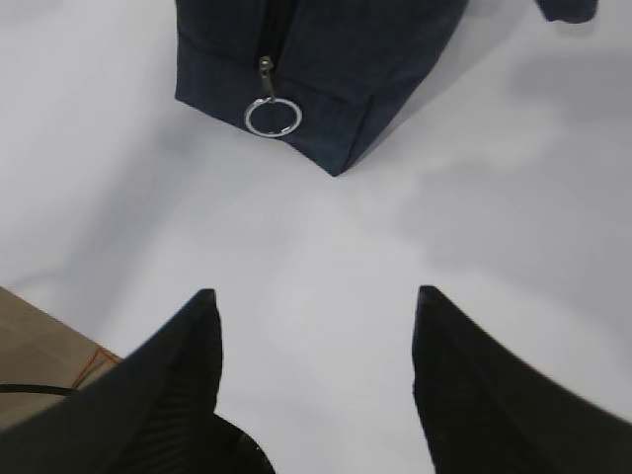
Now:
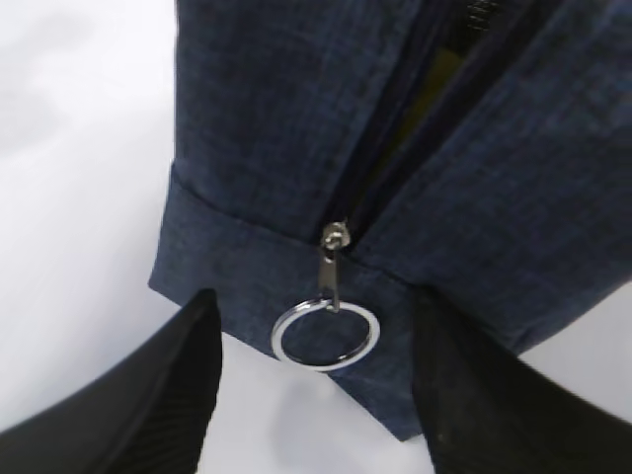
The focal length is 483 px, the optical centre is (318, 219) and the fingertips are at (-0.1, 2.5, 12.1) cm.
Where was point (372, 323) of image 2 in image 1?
[296, 108]
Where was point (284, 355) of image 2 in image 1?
[253, 129]
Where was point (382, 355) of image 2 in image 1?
[306, 126]
